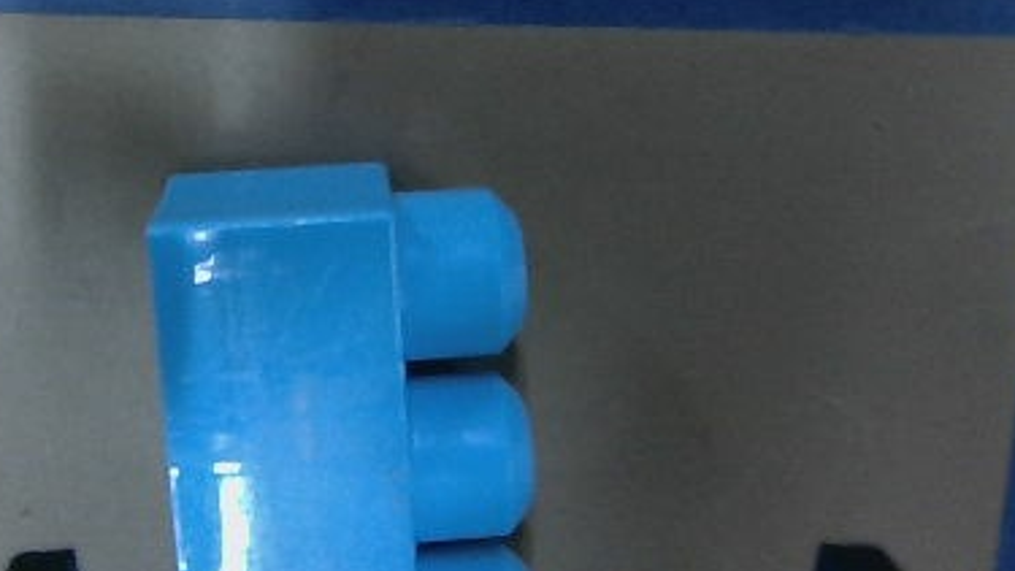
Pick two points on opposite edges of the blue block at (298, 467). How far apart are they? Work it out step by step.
Real span ≈ 5.6 cm
Edge pixels: (172, 474), (531, 455)
Apparent span = √((531 - 172)² + (474 - 455)²) = 360 px
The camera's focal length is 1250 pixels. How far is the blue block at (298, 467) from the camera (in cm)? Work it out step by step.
Distance = focal length × real span / apparent span = 1250 × 5.6 / 360 = 19.4 cm
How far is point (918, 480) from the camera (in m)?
0.227
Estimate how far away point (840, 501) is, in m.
0.228
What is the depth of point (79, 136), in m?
0.211
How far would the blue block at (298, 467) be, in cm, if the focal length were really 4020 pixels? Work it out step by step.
Distance = focal length × real span / apparent span = 4020 × 5.6 / 360 = 62.5 cm
